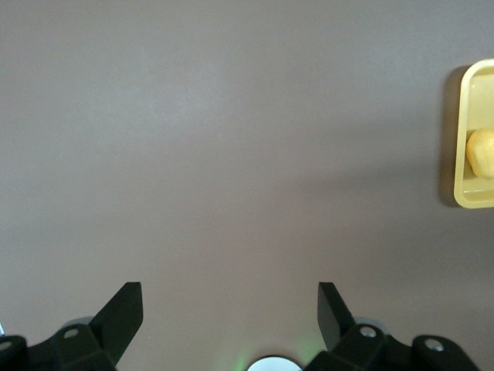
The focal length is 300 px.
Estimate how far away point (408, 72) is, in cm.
53.2
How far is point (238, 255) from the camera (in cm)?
64.1
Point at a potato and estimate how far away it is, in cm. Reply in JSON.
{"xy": [482, 152], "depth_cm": 52.0}
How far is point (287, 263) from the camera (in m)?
0.636
